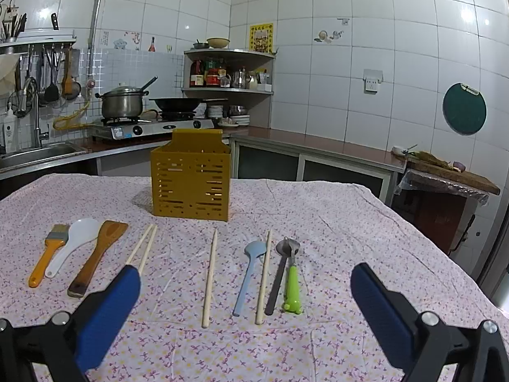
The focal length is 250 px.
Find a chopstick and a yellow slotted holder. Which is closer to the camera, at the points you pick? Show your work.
Chopstick: at (212, 257), depth ~ 36.9 cm
Yellow slotted holder: at (189, 168), depth ~ 46.2 cm
Compare the depths: 36.9 < 46.2
Answer: chopstick
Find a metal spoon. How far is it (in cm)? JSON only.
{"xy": [288, 248], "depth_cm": 39.8}
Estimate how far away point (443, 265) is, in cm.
33.2
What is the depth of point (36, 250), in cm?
31.2
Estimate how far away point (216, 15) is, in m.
1.96
